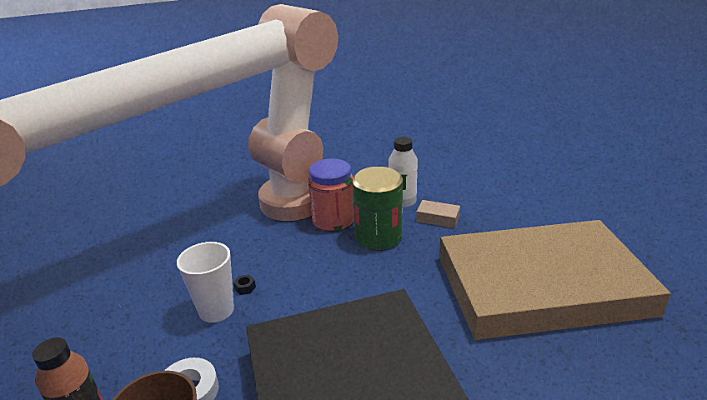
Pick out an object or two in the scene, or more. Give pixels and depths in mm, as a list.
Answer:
- cup (211, 283): 623 mm
- can (378, 207): 736 mm
- bottle (62, 372): 495 mm
- box (438, 213): 821 mm

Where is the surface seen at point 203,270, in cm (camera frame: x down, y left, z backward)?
(9.3, 19.8, -67.5)

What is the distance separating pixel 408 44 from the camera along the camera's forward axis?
5.824 ft

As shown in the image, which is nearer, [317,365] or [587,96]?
[317,365]

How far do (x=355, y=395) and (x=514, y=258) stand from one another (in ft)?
0.995

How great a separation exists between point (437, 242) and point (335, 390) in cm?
33.9

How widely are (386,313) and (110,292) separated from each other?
0.401 m

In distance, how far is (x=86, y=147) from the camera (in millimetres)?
1150

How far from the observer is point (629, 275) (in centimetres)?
64.9

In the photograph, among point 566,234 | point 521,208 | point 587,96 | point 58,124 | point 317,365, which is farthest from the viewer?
point 587,96

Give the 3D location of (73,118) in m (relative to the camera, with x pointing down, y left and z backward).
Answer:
(-0.095, 0.328, -0.599)

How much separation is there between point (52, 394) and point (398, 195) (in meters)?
0.475

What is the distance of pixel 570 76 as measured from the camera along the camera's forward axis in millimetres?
1426

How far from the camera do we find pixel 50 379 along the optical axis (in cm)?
49.1

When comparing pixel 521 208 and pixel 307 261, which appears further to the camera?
pixel 521 208

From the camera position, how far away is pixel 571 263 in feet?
2.209

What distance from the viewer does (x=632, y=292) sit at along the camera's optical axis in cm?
62.2

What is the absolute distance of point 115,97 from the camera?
621 mm
